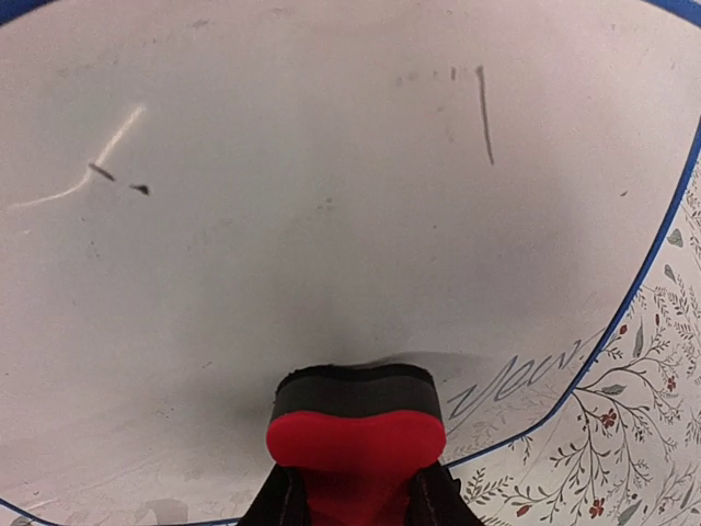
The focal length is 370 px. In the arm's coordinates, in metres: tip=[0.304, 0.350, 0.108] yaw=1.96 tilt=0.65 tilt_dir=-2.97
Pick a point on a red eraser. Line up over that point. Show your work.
Red eraser: pixel (356, 427)
Where the gripper would land: (357, 452)
Error right in the image ≈ -0.005 m
Error up in the image ≈ 0.015 m
Image right, in the arm's axes = (cos(yaw), sin(yaw)) = (cos(1.96), sin(1.96)) = (-0.379, 0.925)
Image up, in the arm's axes = (-sin(yaw), cos(yaw)) = (-0.925, -0.379)
Move = error right × image right + error up × image up = -0.005 × (-0.379, 0.925) + 0.015 × (-0.925, -0.379) = (-0.012, -0.010) m
Goal = tip + move = (0.304, 0.350) + (-0.012, -0.010) = (0.292, 0.340) m
Length of the move = √((-0.012)² + (-0.010)²) = 0.016 m
Lined up before moving (within 0.02 m)? 0.016 < 0.02, so yes
